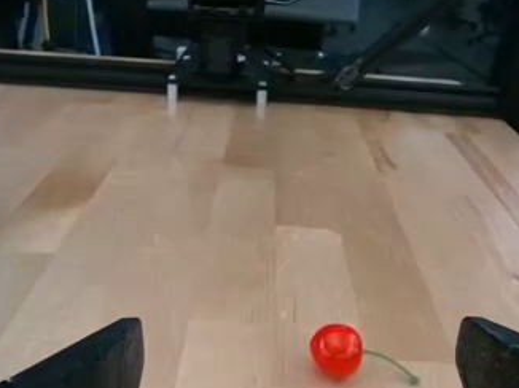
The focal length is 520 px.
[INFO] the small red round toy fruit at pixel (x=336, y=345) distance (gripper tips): 139 millimeters
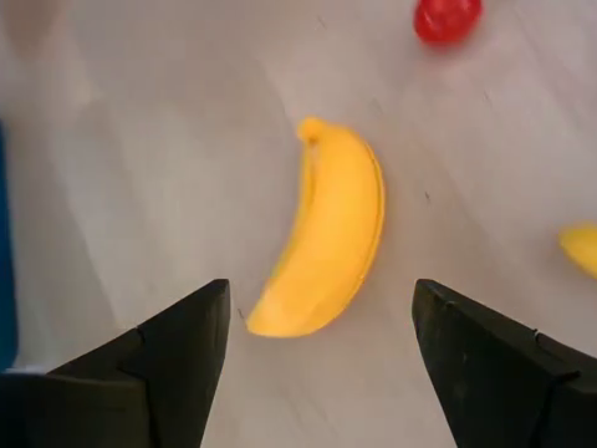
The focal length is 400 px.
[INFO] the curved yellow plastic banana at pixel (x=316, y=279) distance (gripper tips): 40 millimeters
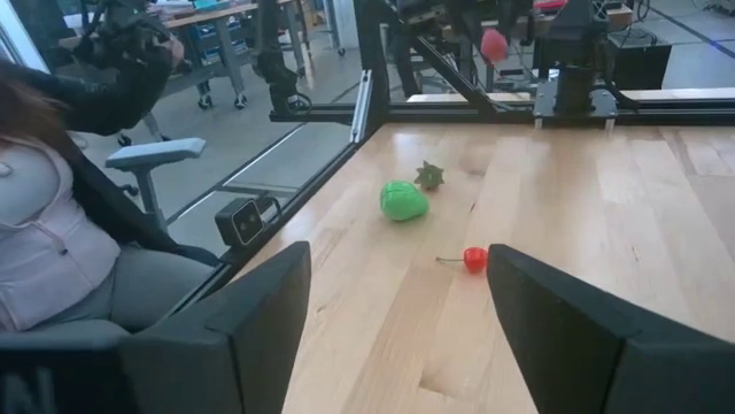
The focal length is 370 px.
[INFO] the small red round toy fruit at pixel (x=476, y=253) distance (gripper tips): 275 millimeters
